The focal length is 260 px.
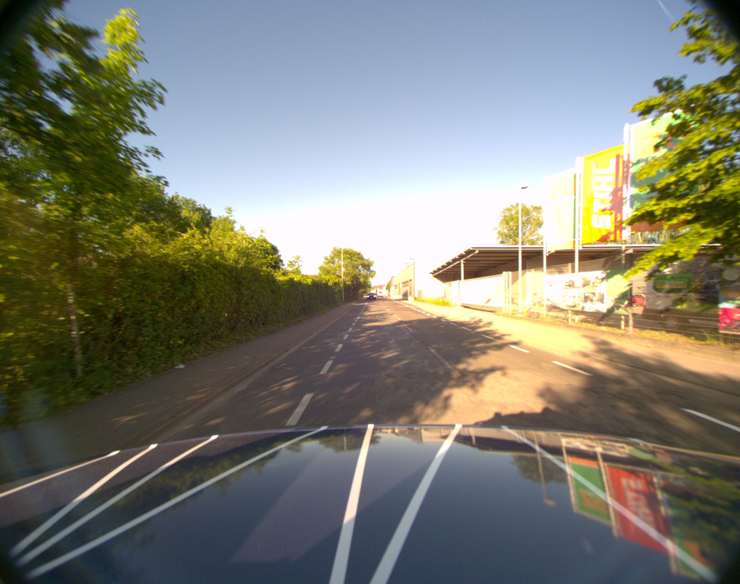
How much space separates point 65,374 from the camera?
375 centimetres

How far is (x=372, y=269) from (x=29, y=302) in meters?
44.9

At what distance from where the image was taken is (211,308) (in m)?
6.98

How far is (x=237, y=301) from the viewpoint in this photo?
8.19 meters

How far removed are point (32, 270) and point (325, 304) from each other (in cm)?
1971

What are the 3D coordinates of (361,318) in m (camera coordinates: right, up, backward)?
(-0.64, -1.57, -17.37)

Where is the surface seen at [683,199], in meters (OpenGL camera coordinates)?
(9.34, 2.86, -7.78)

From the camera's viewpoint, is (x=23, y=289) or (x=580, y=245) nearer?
(x=23, y=289)

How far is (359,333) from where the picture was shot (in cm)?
1071

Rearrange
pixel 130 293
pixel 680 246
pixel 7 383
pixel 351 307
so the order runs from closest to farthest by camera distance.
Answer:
pixel 7 383
pixel 130 293
pixel 680 246
pixel 351 307

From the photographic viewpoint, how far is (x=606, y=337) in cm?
855

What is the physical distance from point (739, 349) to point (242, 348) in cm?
1406

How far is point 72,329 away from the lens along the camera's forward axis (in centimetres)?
442

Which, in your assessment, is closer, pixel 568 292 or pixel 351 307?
pixel 568 292

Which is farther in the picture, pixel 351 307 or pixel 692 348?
pixel 351 307

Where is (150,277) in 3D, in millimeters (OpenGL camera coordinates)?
(-4550, 362, -5356)

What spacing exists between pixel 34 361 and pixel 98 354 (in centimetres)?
102

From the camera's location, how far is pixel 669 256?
6017 mm

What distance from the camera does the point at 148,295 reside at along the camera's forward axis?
16.6 ft

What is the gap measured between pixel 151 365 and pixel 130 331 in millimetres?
801

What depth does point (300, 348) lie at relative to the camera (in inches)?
330

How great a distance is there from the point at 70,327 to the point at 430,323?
42.8ft

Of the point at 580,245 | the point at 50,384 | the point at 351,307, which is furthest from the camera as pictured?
the point at 351,307
